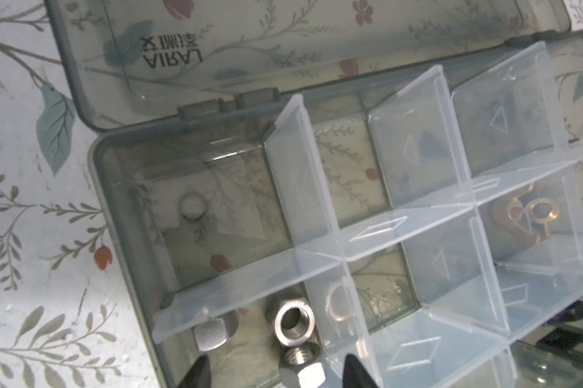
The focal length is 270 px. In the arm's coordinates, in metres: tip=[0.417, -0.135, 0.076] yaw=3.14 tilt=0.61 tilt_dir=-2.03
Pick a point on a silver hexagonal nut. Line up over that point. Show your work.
Silver hexagonal nut: pixel (300, 366)
Spot straight below the gripper: (246, 322)
Error right in the image ≈ 0.024 m
Error up in the image ≈ -0.016 m
Image right, in the arm's axes = (cos(yaw), sin(yaw)) = (cos(3.14), sin(3.14)) = (-1.000, 0.002)
Image up, in the arm's axes = (-sin(yaw), cos(yaw)) = (-0.002, -1.000)
Move = error right * image right + error up * image up = 0.024 * (-1.000, 0.002) + (-0.016) * (-0.002, -1.000) = (-0.024, 0.016) m
New position = tip + move = (0.417, -0.135) + (-0.024, 0.016) = (0.393, -0.119) m
Distance to move = sqrt((-0.024)^2 + 0.016^2) = 0.029 m
Lined up before the move (within 0.02 m)? 0.029 >= 0.02, so no
